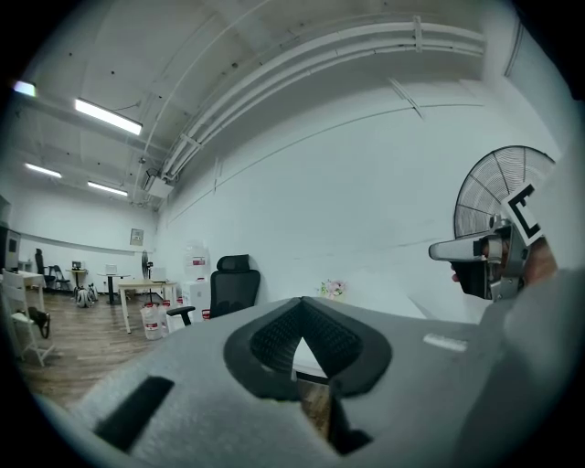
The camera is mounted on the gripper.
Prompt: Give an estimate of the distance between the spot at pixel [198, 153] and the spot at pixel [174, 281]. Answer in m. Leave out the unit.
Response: 2.79

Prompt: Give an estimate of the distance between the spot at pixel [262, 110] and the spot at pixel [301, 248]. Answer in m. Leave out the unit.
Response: 2.00

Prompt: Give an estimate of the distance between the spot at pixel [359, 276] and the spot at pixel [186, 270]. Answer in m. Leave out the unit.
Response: 1.90

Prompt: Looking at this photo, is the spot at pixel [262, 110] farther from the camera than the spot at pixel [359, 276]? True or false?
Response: True

